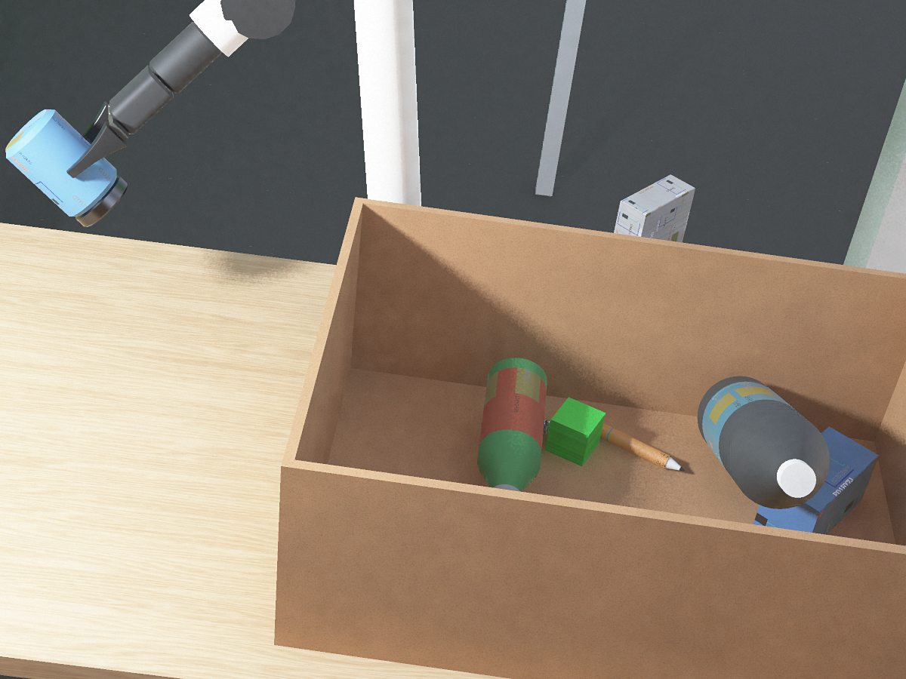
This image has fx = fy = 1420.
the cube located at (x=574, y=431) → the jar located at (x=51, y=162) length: 0.59 m.
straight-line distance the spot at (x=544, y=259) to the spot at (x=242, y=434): 0.36 m.
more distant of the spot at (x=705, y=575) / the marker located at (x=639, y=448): The marker located at (x=639, y=448).
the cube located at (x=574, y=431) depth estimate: 1.46 m.
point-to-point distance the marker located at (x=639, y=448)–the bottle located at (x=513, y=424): 0.17 m.
